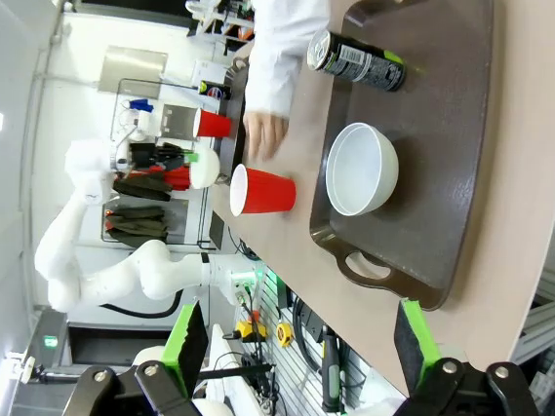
Operator: is the spot at (x=193, y=231) more distant from the lens than the spot at (x=416, y=85)
A. Yes
B. No
Robot: A
Operator: Estimate the camera's range to the spot at (x=416, y=105).
A. 10 cm
B. 39 cm
C. 16 cm
D. 25 cm
Robot: B
Operator: The spot at (x=384, y=152) from the spot at (x=416, y=85), distance?
A. 50 cm
B. 30 cm
C. 10 cm
D. 18 cm
Robot: C
Operator: How far from the camera would you say the spot at (x=178, y=90) is?
A. 925 cm
B. 213 cm
C. 444 cm
D. 1928 cm
Robot: C
Operator: Which lies at a shorter distance from the camera: the spot at (x=452, y=319) or the spot at (x=71, y=129)?
A. the spot at (x=71, y=129)
B. the spot at (x=452, y=319)
Robot: B
Operator: What distance is the spot at (x=384, y=152) from the camera at?
A. 57 cm
B. 132 cm
C. 37 cm
D. 86 cm
Robot: C
Operator: Can you measure the spot at (x=452, y=319) to the spot at (x=71, y=129)?
A. 481 cm
B. 933 cm
Robot: A
